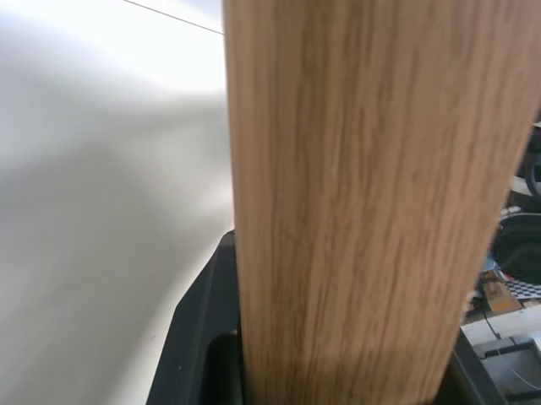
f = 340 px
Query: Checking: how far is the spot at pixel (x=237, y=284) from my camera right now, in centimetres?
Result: about 6.8 cm
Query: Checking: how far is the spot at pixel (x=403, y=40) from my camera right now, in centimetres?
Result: about 4.0 cm
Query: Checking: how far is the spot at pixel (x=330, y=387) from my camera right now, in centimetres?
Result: about 5.6 cm
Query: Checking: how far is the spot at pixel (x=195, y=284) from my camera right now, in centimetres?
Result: about 7.1 cm
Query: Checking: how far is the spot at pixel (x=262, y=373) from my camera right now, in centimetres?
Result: about 5.7 cm
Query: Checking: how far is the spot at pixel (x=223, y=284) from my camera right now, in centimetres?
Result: about 6.8 cm
